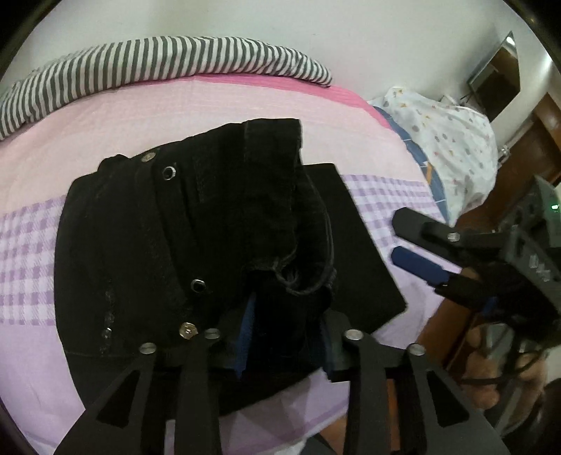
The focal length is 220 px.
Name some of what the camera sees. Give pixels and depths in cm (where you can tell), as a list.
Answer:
- patterned white pillow (449,147): 63.9 cm
- grey-striped cloth (158,67)

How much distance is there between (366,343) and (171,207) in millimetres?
117

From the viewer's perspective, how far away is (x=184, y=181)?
0.363 ft

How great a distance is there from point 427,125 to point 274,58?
67.8 centimetres

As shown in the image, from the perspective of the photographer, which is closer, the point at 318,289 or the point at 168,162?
the point at 318,289

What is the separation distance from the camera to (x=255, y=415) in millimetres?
123

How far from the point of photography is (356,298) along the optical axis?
0.20 meters

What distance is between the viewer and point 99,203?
117 mm

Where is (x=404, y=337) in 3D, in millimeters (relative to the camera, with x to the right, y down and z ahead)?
(147, 121, 205)

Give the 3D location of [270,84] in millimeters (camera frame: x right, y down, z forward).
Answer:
(-21, -320, 372)

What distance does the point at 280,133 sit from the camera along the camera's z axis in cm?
10.3

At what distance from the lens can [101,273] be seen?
106mm

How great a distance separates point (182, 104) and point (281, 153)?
26.8 centimetres

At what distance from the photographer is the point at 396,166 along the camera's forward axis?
38.7cm

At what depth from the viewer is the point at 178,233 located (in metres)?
0.11

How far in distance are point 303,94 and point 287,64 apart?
8.9cm

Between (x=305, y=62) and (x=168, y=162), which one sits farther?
(x=305, y=62)
